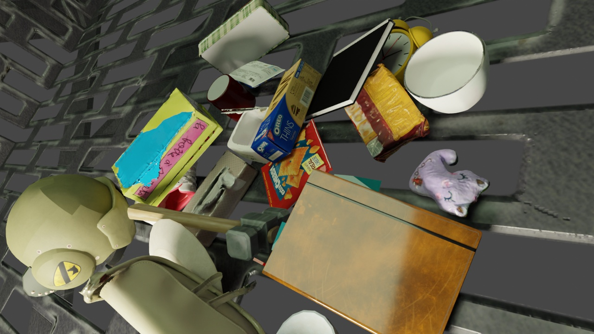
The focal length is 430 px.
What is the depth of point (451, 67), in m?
0.57
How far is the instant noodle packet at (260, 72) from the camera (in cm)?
96.4
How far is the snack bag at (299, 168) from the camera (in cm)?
74.0
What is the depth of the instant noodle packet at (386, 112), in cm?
64.8
